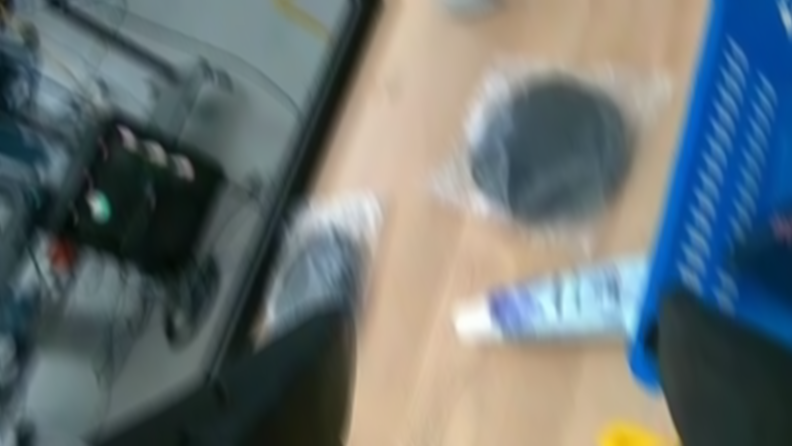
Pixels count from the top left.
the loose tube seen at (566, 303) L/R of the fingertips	right
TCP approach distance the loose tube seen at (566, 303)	14.6 cm
